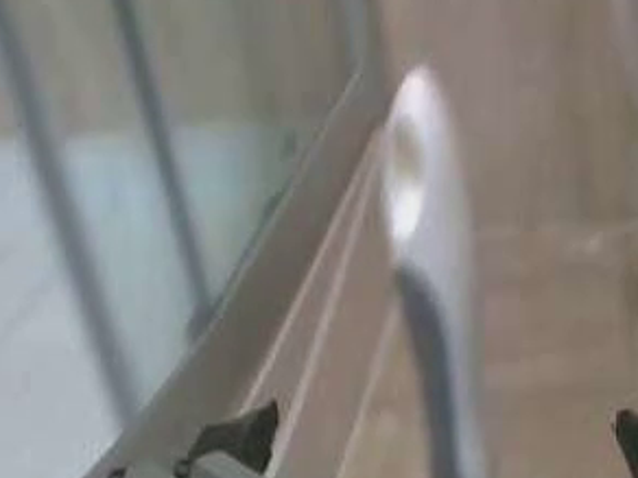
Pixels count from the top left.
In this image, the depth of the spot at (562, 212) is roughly 0.859 m.
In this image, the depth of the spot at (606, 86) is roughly 0.785 m.
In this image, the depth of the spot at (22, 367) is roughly 0.755 m.
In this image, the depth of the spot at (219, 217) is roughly 0.513 m.
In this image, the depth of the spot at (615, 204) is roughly 0.829 m.
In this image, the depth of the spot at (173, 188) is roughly 0.481 m.
